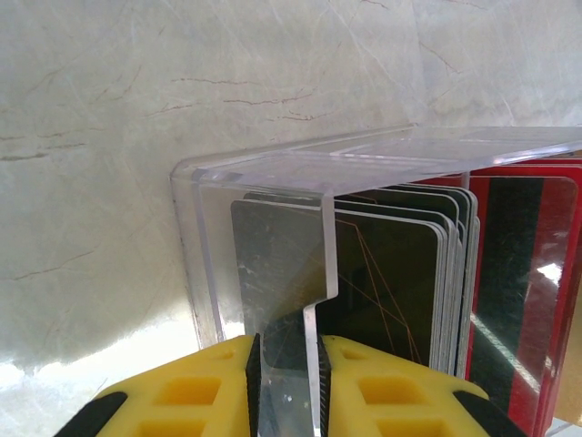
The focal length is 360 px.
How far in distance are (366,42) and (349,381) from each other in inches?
4.07

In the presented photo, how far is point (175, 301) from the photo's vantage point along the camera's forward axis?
10.4cm

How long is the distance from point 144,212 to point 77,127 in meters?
0.03

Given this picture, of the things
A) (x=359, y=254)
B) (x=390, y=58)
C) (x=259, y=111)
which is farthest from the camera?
(x=390, y=58)

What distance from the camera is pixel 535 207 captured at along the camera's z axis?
0.08m

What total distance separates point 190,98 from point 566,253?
100 millimetres

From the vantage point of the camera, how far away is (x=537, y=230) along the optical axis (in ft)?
0.28

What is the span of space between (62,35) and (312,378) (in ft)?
0.33

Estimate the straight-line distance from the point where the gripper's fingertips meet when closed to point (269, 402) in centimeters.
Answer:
2.5

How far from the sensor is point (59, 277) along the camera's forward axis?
0.286 feet

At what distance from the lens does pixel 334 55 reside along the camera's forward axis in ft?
0.37

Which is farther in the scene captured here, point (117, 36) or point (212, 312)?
point (212, 312)

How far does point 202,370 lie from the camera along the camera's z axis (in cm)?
7.0

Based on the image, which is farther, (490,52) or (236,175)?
(490,52)

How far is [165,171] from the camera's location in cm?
9.4

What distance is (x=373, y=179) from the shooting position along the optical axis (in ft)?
0.27

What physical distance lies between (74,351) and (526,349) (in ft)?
0.40

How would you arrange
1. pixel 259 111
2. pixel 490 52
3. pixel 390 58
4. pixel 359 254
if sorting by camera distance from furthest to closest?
pixel 490 52, pixel 390 58, pixel 259 111, pixel 359 254

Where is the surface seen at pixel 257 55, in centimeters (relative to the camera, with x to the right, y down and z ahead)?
(-0.8, -4.6, 9.9)

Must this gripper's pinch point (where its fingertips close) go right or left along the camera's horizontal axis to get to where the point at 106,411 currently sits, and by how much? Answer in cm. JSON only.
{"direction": "left", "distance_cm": 3.0}

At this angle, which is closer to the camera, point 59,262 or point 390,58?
point 59,262

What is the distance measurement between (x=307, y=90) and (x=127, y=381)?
3.56 inches

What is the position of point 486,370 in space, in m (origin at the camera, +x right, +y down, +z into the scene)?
(0.059, 0.044, 0.103)

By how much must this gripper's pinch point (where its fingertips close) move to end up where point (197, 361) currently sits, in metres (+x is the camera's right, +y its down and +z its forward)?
(-0.019, -0.006, -0.019)

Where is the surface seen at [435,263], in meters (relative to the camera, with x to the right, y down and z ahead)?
(0.029, 0.009, 0.070)

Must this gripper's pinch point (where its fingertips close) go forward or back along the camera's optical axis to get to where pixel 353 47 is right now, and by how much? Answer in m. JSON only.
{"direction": "forward", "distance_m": 0.022}

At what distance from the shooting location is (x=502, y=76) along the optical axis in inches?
6.29
